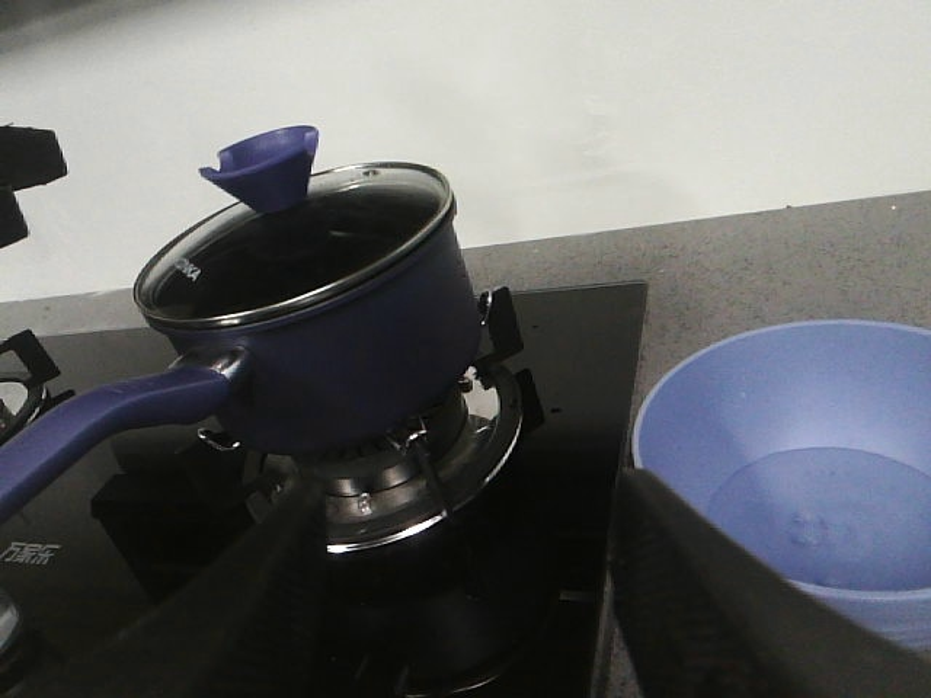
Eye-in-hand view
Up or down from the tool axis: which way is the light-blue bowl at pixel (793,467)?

down

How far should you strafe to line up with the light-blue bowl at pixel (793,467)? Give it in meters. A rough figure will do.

0.15 m to the right

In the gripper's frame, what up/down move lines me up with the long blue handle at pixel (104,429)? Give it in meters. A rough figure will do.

0.05 m down

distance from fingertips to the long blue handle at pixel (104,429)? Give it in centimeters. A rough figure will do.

around 19 cm

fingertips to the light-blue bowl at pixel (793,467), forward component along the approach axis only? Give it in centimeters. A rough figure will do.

around 19 cm

